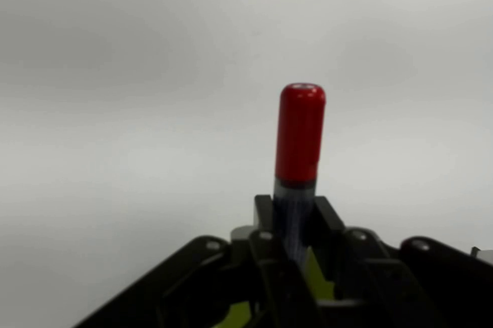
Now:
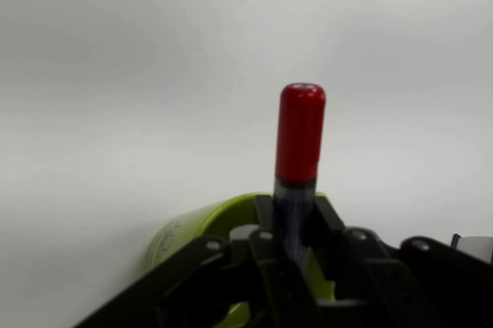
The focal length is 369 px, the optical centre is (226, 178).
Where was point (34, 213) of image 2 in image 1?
[75, 254]
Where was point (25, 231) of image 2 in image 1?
[68, 271]
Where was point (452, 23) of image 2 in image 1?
[466, 34]
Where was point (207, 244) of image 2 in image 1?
on the gripper
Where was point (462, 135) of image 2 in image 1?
[479, 147]
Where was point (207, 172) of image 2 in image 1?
[232, 203]
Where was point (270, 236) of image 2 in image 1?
on the gripper
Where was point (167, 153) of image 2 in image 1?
[194, 188]
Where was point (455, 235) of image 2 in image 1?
[474, 248]
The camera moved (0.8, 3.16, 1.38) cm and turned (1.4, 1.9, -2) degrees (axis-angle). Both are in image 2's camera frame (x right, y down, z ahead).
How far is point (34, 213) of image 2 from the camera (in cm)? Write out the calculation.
In image 1: (75, 254)
Lens distortion: small
Corrected for the turn = (75, 254) rotated by (-1.4, -1.9, 2) degrees = (57, 259)
Parallax in y = 259 - 213 = 46 px
Pixels from centre = 259 - 178 = 81 px
Depth = (focal length * move down - pixels from centre * move ahead) / parallax = (369 * 3.16 - 81 * 1.38) / 46 = (1166.04 - 111.78) / 46 = 1054.26 / 46 = 22.9 cm
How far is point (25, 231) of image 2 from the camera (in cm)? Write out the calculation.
In image 1: (68, 271)
Lens distortion: small
Corrected for the turn = (68, 271) rotated by (-1.4, -1.9, 2) degrees = (49, 276)
Parallax in y = 276 - 231 = 45 px
Pixels from centre = 276 - 178 = 98 px
Depth = (focal length * move down - pixels from centre * move ahead) / parallax = (369 * 3.16 - 98 * 1.38) / 45 = (1166.04 - 135.24) / 45 = 1030.8 / 45 = 22.9 cm
